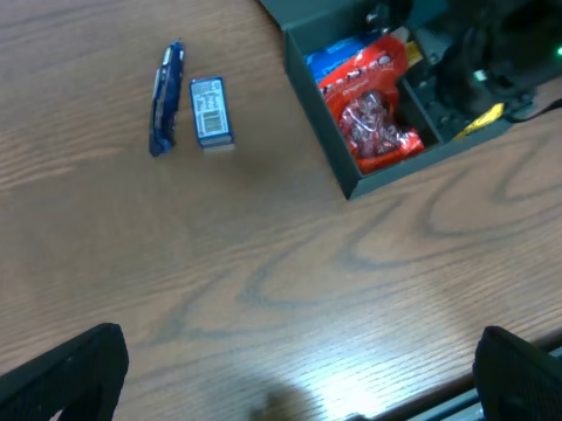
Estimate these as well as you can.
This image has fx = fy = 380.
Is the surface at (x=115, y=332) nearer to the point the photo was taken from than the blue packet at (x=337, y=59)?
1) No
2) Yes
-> 2)
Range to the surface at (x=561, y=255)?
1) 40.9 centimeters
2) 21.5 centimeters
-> 1)
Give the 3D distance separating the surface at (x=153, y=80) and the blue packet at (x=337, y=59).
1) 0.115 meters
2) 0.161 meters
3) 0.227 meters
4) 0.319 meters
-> 3)
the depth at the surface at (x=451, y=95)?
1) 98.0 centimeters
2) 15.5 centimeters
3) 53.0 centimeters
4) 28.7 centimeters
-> 4)
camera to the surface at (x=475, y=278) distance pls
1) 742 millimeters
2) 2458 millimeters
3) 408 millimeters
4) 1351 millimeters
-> 3)
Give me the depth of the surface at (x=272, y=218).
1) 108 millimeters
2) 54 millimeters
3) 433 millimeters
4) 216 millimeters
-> 3)
